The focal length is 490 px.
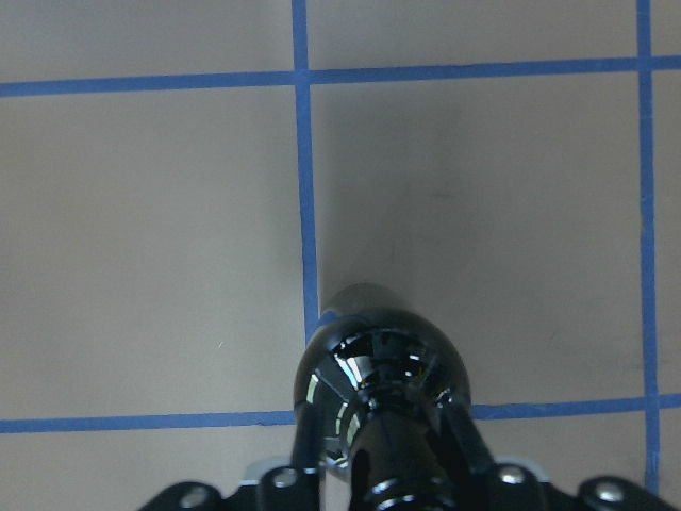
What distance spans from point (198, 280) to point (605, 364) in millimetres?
298

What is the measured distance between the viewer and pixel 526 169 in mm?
347

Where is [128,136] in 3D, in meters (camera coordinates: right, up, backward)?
(-0.152, 0.083, -0.344)

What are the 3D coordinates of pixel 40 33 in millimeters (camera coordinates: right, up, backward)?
(-212, 154, -341)

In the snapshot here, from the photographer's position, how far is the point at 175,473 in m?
0.355

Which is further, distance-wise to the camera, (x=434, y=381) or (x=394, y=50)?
(x=394, y=50)

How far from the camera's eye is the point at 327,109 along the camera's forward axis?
344 mm

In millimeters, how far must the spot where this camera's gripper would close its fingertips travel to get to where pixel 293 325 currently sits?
197

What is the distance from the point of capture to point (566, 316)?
0.352 meters

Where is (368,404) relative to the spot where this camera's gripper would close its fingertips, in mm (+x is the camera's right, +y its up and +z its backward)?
(-4, 8, -7)

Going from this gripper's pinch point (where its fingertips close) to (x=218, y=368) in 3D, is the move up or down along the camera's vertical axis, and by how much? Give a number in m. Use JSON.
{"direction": "down", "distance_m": 0.023}

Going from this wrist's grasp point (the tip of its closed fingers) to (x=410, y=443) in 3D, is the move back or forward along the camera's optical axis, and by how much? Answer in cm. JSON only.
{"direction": "back", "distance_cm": 2.9}

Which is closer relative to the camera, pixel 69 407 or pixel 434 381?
pixel 434 381

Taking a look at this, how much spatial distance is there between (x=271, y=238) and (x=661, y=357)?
292mm

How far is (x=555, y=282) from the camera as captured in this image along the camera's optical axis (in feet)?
1.150

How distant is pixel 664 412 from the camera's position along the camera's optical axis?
0.355 meters

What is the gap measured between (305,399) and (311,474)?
0.252 feet

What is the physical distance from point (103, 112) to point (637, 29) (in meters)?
0.378

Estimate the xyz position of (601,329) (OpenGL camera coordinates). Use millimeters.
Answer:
(184, -54, -352)

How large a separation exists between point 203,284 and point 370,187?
0.449ft

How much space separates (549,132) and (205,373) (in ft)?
0.975

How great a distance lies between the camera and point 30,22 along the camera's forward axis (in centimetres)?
34.0

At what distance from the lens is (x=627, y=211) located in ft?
1.143

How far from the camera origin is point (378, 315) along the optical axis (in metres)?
0.199
